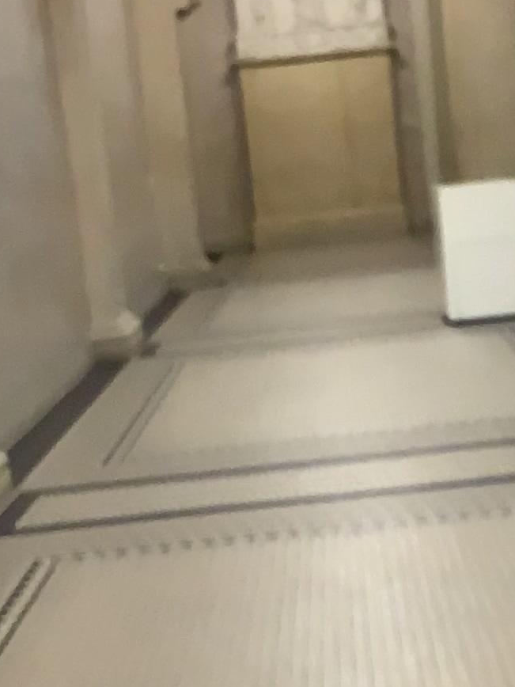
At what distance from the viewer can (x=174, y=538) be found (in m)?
4.84

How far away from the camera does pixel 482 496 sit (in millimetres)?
4901

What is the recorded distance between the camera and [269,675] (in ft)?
11.5

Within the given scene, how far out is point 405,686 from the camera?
333cm
